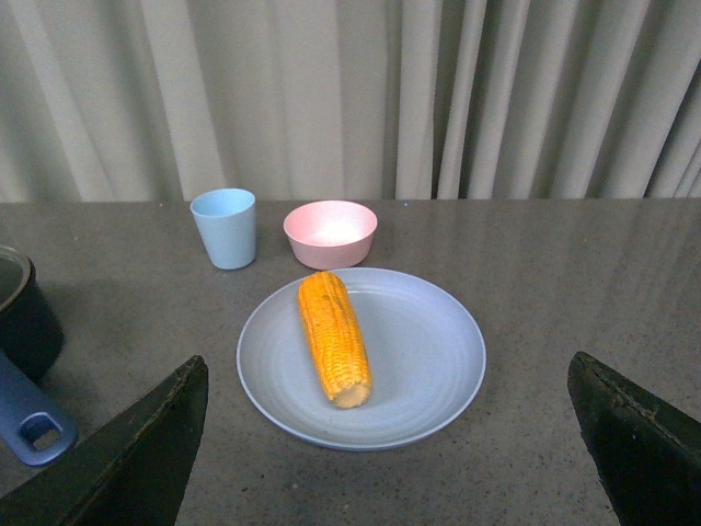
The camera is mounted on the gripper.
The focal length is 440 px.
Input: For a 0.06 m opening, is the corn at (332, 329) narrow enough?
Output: yes
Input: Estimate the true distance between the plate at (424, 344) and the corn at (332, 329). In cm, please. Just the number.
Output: 10.0
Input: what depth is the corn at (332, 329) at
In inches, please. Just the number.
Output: 14.8
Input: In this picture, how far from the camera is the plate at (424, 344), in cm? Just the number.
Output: 42.1
